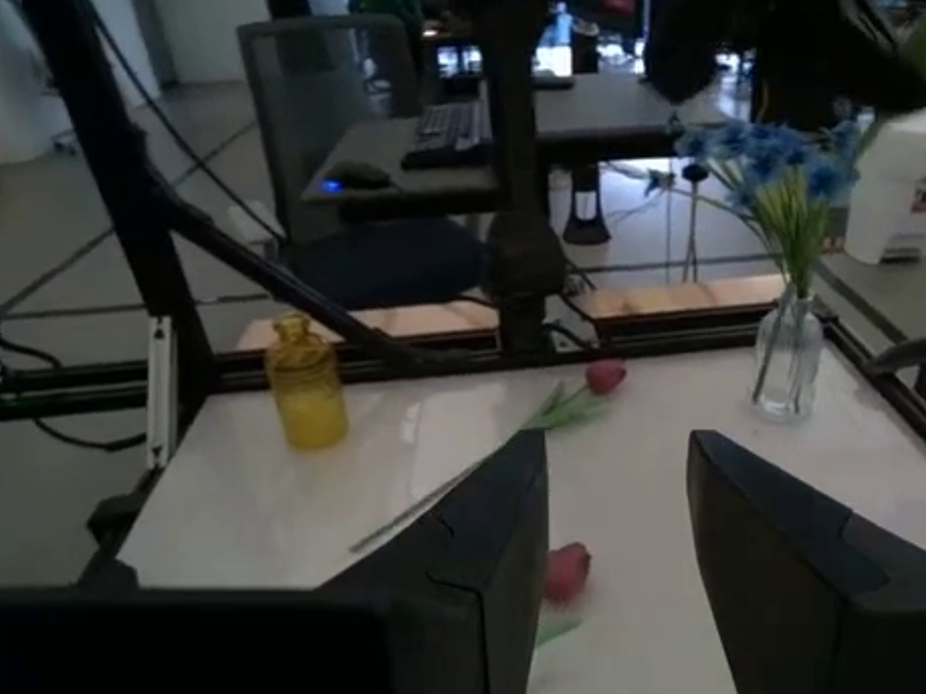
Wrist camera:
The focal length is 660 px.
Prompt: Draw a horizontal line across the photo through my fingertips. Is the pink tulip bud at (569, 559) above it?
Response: no

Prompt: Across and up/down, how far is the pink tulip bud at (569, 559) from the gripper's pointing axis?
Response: left: 4 millimeters, down: 258 millimeters

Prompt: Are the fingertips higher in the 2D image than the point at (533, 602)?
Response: yes

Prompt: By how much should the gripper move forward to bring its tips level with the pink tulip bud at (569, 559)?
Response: roughly 296 millimeters

